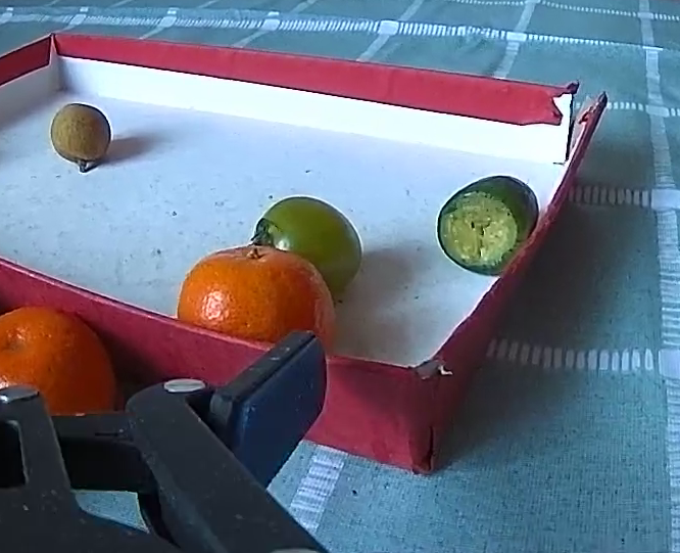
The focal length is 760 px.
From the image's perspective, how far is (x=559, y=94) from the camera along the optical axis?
31.0 cm

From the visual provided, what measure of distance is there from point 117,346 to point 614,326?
151 millimetres

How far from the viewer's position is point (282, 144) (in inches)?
13.81

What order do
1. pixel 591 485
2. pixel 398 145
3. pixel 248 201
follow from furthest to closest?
pixel 398 145, pixel 248 201, pixel 591 485

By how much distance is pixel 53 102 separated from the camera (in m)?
0.421

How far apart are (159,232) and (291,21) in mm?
290

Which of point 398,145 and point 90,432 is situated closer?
point 90,432

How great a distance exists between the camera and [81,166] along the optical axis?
342 mm

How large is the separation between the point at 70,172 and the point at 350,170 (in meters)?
0.132

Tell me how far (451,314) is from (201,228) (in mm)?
109

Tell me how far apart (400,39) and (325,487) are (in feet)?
1.221

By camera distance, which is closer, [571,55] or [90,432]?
[90,432]

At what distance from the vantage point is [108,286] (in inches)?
10.58

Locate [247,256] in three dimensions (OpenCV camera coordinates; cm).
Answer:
(-2.6, -0.5, 21.2)

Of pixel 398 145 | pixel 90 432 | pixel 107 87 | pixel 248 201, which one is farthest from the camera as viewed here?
pixel 107 87

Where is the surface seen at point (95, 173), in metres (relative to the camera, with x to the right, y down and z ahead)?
(-0.114, -0.043, 0.339)

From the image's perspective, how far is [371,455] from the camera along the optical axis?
19.2 cm

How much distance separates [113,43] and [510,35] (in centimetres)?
25.6

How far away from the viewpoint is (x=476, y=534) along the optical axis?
173 millimetres

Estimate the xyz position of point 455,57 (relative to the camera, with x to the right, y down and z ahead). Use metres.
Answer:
(0.070, -0.136, 0.459)

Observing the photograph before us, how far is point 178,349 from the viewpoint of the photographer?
0.653ft

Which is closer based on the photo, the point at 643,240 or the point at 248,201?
the point at 643,240

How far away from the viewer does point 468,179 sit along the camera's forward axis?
12.38 inches
